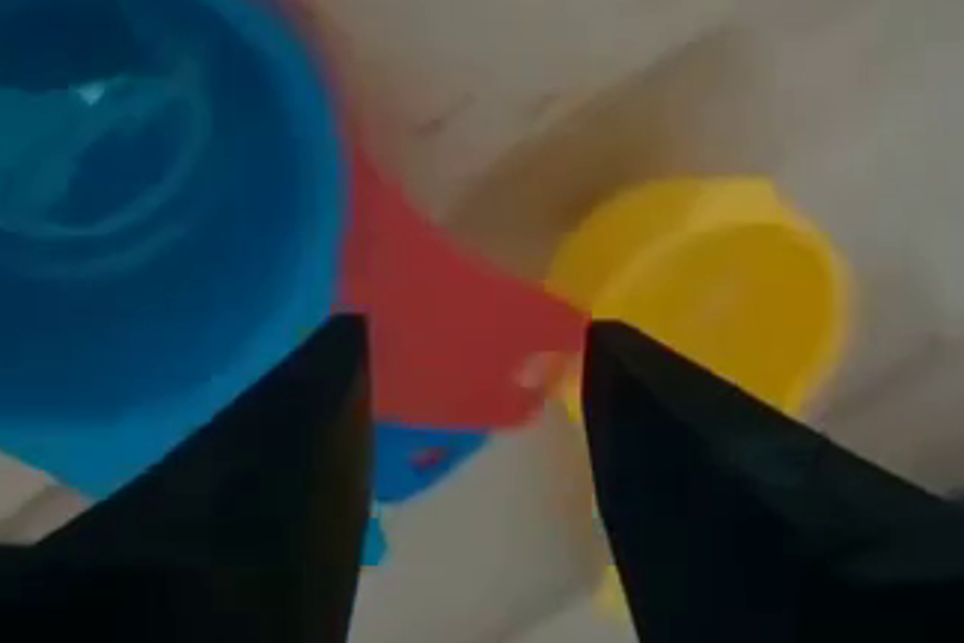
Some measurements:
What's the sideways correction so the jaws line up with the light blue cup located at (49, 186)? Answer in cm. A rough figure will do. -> left: 7 cm
